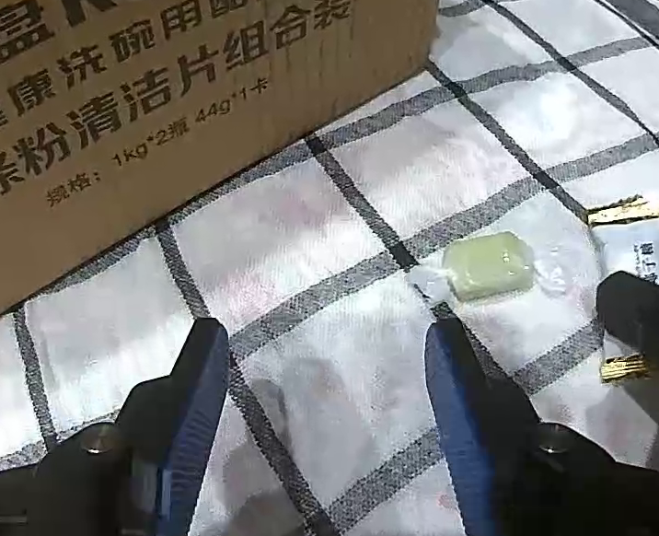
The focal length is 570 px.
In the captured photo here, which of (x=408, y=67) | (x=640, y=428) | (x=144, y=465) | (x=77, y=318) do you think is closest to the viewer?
(x=144, y=465)

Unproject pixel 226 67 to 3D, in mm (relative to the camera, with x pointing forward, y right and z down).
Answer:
(145, -28, -54)

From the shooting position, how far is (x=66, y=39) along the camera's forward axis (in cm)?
10.6

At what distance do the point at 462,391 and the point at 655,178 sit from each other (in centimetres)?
14.3

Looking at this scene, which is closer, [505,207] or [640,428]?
[640,428]

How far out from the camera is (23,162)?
4.83 inches

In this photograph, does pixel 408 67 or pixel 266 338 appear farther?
pixel 408 67

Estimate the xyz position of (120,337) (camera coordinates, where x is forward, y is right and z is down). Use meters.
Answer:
(0.158, -0.061, 0.022)

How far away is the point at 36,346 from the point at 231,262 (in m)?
0.067

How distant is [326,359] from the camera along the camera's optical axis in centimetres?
15.6

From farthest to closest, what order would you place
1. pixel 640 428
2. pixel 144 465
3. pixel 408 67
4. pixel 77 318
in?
1. pixel 408 67
2. pixel 77 318
3. pixel 640 428
4. pixel 144 465

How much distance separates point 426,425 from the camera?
14.5 cm

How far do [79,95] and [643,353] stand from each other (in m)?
0.151

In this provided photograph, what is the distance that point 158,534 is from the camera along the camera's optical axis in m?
0.073

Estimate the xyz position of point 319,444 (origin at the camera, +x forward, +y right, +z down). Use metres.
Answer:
(0.144, -0.002, 0.046)

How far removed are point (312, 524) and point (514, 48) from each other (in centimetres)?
20.1

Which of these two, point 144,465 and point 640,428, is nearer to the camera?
point 144,465

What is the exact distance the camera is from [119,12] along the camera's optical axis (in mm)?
110

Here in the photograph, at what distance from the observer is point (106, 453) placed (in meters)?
0.080

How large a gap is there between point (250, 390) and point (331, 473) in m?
0.031

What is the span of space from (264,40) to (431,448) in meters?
0.118

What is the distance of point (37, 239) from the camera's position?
0.146 meters

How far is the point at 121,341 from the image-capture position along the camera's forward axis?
0.158 m
